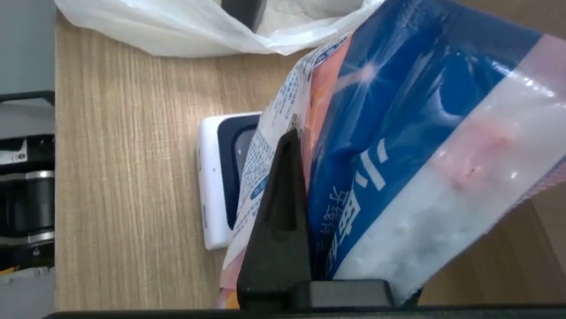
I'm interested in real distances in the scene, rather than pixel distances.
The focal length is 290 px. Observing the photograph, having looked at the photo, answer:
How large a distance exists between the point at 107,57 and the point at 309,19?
19.0cm

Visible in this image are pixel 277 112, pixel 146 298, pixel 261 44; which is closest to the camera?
pixel 277 112

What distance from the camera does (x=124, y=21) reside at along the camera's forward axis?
248 millimetres

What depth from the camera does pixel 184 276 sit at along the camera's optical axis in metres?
0.208

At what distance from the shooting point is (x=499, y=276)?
0.299 m

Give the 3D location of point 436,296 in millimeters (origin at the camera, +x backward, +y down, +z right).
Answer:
(-269, 130, 144)

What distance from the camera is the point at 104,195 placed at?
0.681 ft

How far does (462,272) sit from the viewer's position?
0.287m

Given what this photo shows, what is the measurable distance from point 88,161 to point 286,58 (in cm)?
20.1

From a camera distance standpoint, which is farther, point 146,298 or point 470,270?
point 470,270

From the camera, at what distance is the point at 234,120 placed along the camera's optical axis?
228mm

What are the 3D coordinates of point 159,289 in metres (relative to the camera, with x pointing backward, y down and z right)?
(-0.201, 0.092, -0.087)

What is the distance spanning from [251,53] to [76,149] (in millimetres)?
172

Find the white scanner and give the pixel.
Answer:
[212, 191]

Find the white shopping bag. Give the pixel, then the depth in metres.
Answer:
[168, 32], 0.255 metres

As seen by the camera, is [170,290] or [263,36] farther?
[263,36]

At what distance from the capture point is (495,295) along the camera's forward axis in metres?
0.291

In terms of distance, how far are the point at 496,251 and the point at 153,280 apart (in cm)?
33.8

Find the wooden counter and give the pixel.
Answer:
(124, 195)

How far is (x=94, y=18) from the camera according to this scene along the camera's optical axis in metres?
0.244
